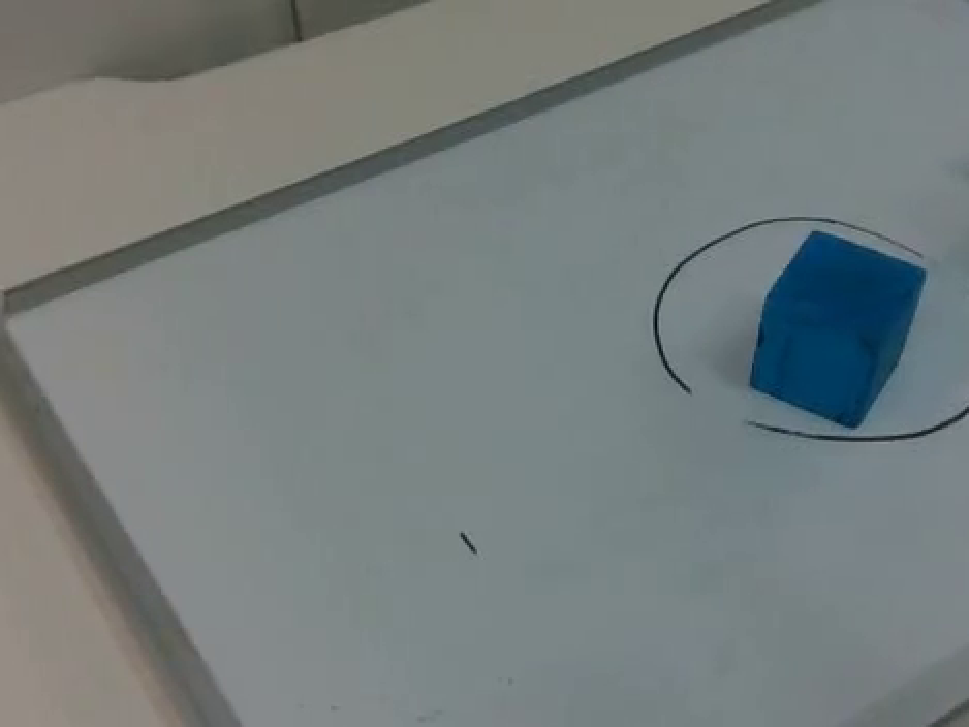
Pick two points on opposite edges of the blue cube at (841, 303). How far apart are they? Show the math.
Real size ≈ 6.8 cm
Opposite edges: (803, 408), (863, 246)
Size in pixels = √((863 − 803)² + (408 − 246)²) = 173 px
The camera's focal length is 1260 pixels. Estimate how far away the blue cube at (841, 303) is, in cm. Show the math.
Depth = focal length × real size ÷ size in pixels = 1260 × 6.8 ÷ 173 = 49.5 cm
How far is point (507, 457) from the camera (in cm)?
51.1
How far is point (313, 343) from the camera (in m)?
0.556
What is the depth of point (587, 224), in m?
0.607
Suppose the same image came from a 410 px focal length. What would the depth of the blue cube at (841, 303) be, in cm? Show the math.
Depth = focal length × real size ÷ size in pixels = 410 × 6.8 ÷ 173 = 16.1 cm
